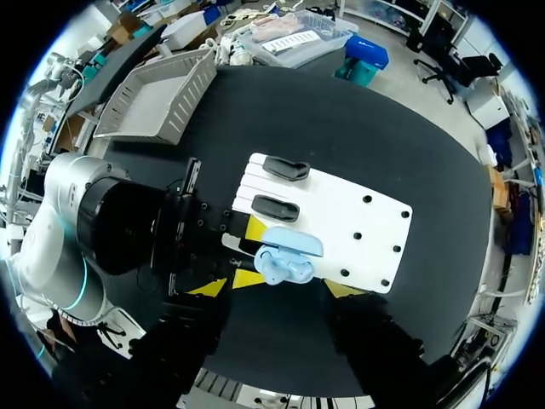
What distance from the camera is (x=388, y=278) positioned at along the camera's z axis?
0.811 feet

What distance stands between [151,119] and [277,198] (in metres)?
0.39

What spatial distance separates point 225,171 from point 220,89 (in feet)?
0.70

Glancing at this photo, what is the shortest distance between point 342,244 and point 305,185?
10.9cm

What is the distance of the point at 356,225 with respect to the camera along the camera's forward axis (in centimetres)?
26.1

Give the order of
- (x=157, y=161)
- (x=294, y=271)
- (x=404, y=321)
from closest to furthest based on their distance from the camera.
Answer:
(x=294, y=271), (x=404, y=321), (x=157, y=161)

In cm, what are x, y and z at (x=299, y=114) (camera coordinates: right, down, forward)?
(4.3, -18.4, 29.4)

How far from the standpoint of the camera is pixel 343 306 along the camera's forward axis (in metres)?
0.08

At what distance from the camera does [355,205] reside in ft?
0.86

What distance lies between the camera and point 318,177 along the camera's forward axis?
272 millimetres

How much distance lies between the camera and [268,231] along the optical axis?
12.8 centimetres

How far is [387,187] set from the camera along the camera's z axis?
269 millimetres

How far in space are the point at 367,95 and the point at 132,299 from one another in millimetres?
716

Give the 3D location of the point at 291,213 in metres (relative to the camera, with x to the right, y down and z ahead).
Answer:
(0.021, -0.001, 0.240)

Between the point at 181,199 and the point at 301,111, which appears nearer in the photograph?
the point at 181,199

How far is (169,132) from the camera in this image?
27.1cm

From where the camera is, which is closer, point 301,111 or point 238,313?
point 238,313

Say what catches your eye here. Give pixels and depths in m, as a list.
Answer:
- case (284, 258): 0.133 m
